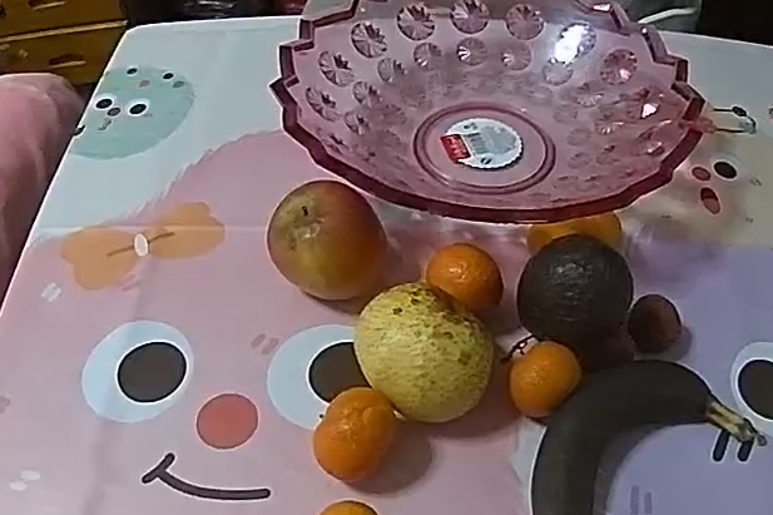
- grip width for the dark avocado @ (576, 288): 0.057 metres
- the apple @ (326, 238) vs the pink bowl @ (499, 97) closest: The apple
